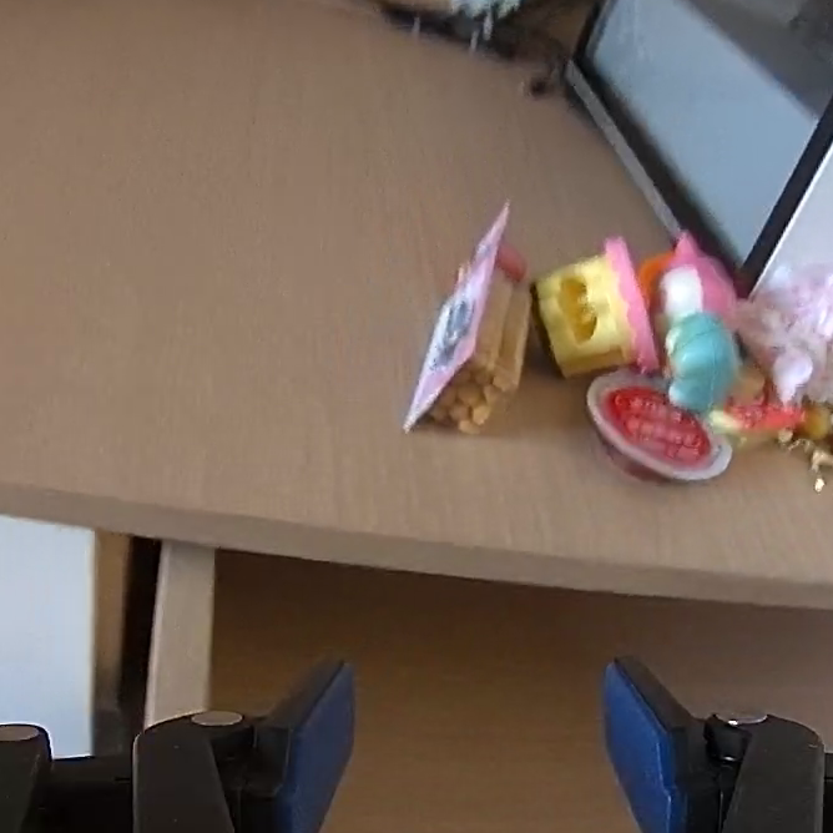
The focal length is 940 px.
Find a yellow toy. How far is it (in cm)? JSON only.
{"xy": [586, 301], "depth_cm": 35.6}
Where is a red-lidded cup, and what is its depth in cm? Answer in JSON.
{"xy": [654, 427], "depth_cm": 34.4}
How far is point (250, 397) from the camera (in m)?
0.31
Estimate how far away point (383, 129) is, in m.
0.53
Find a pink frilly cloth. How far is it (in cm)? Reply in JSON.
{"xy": [811, 312], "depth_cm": 38.6}
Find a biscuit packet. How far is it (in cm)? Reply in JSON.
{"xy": [468, 352], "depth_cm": 31.5}
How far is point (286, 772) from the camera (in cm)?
9.8
